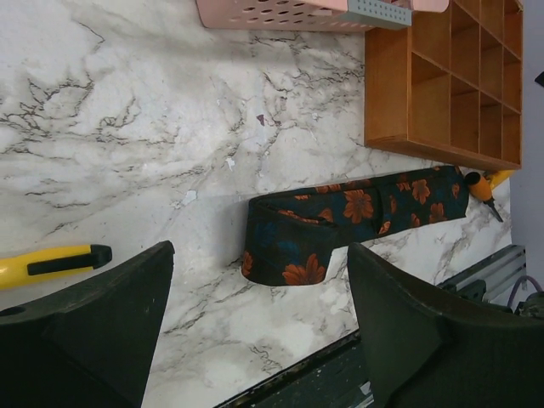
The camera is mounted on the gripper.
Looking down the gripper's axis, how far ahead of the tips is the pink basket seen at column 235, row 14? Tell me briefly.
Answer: 15.7 cm forward.
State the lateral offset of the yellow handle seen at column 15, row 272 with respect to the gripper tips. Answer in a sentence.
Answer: It's 11.8 cm left.
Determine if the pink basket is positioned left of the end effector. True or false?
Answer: true
